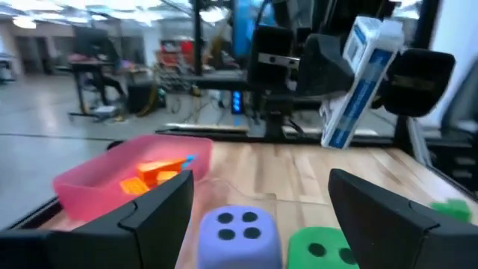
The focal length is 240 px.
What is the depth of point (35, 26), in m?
4.784
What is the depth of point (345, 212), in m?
0.092
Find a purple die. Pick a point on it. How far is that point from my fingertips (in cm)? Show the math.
Where the fingertips would meet: at (263, 179), depth ≈ 11.0 cm
Purple die: at (237, 233), depth ≈ 24.3 cm
Ahead = object depth - fingertip depth = 24.3 - 11.0 = 13.3 cm
Right of the fingertips ≈ -1.3 cm
Down from the fingertips ≈ 7.8 cm
Straight-line distance = √(ahead² + right² + down²) = √(13.3² + (-1.3)² + 7.8²) = 15.5 cm
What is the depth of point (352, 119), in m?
0.189
